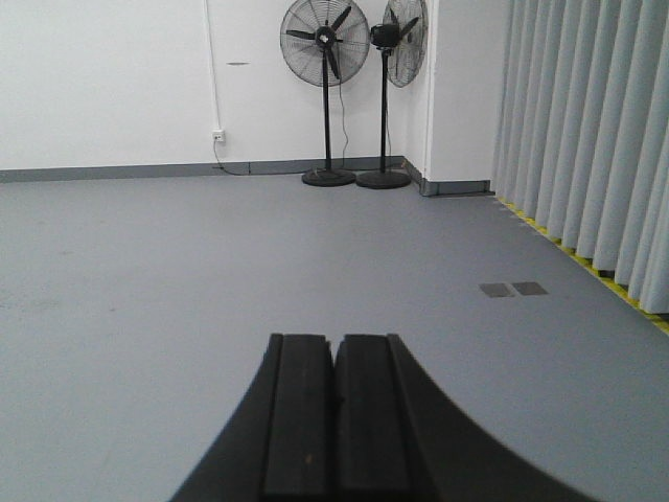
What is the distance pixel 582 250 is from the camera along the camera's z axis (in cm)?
222.5

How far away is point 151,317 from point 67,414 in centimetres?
53.6

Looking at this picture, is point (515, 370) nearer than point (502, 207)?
Yes

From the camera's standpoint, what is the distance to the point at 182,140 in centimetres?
378.6

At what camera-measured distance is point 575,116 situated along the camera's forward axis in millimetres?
2256

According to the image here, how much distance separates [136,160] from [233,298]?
2167 mm

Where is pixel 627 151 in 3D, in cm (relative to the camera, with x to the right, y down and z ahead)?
(106.3, -30.4, 190.1)

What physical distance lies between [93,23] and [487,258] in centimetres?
295.6

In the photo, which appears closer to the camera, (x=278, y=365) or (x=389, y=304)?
(x=278, y=365)

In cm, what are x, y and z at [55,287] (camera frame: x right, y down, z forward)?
(-119.0, 22.4, 222.8)

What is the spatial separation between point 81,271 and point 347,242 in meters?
1.250

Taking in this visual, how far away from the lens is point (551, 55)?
7.963 ft

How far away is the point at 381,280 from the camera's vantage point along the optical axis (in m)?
2.210

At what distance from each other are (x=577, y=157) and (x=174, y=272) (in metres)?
1.834

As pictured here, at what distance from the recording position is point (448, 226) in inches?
109.58

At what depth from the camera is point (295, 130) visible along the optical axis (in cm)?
380.8

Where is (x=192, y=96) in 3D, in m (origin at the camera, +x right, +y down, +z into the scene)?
(-1.006, -0.977, 3.684)

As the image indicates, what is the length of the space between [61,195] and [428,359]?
286.9cm

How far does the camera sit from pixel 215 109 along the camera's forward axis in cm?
371.5

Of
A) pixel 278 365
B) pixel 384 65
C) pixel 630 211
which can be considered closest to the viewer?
pixel 278 365

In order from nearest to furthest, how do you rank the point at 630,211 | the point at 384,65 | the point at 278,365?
1. the point at 278,365
2. the point at 630,211
3. the point at 384,65

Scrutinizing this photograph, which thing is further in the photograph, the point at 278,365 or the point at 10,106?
the point at 10,106

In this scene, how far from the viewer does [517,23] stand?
9.050 ft
